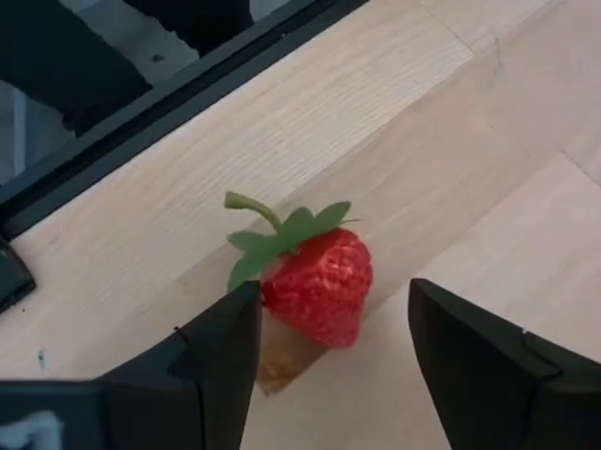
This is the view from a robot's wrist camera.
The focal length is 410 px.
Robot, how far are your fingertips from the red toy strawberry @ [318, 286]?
7 millimeters
